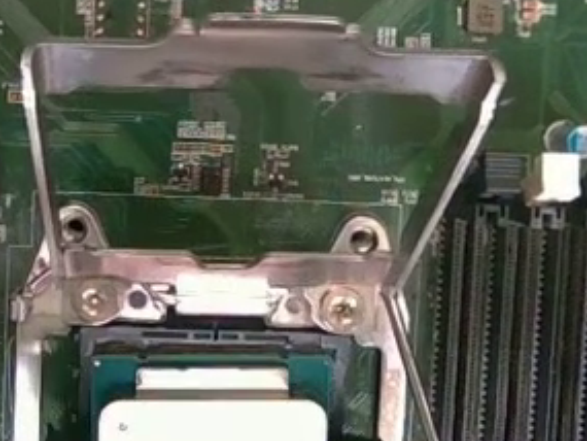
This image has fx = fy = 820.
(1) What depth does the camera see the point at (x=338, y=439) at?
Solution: roughly 16.0 cm
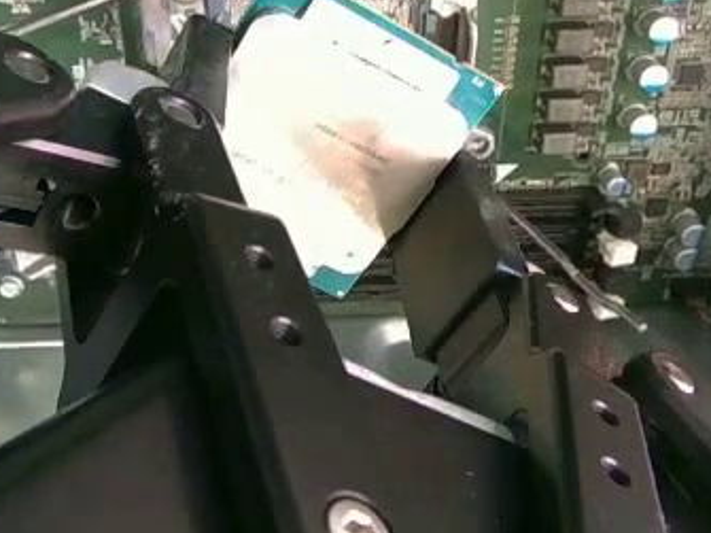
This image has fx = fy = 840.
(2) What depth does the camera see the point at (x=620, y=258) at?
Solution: roughly 25.9 cm
